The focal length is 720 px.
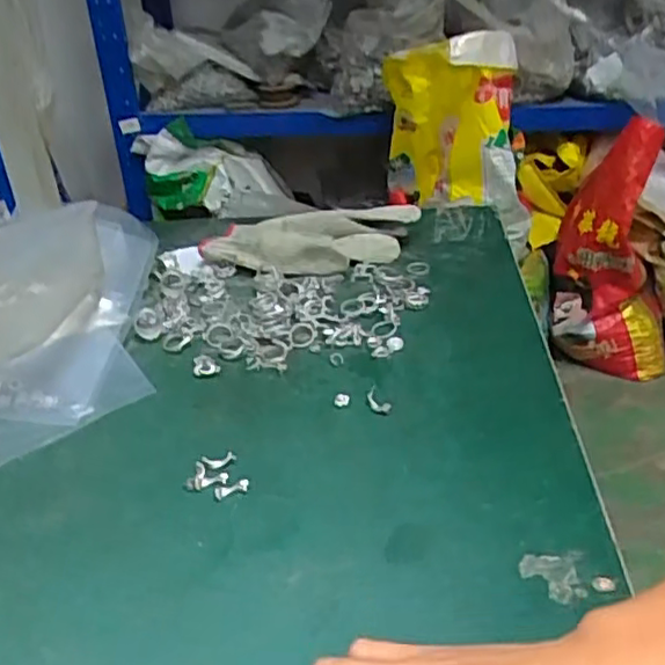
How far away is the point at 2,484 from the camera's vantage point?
0.451 m

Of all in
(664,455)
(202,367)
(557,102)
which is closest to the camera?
(202,367)

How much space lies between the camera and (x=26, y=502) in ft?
1.434

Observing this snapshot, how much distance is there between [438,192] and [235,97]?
55.0 cm

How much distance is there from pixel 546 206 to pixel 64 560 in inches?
63.20

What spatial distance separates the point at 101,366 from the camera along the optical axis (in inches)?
20.99

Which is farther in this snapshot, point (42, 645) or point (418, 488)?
point (418, 488)

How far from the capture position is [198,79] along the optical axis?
171.9cm

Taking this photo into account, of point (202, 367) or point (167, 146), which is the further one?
point (167, 146)

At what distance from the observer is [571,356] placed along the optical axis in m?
1.791

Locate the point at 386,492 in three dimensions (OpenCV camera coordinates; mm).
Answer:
(32, 94, 425)

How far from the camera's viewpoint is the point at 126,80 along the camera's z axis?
1.713 metres

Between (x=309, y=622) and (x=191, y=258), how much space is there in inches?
15.98

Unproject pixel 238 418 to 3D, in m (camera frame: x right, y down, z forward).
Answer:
(-0.065, 0.059, 0.495)

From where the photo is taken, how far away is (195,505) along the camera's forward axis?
42.7 centimetres

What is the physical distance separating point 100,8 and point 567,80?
1.079 metres

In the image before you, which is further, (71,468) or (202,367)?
(202,367)

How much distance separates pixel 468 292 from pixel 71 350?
32.4 centimetres

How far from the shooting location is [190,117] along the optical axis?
5.456ft

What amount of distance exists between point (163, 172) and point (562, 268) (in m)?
1.002

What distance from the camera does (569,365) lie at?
5.759ft

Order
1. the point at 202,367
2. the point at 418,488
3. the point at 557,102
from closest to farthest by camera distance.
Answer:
1. the point at 418,488
2. the point at 202,367
3. the point at 557,102

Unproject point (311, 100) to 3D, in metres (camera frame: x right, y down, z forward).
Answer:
(-0.053, -0.579, 1.813)
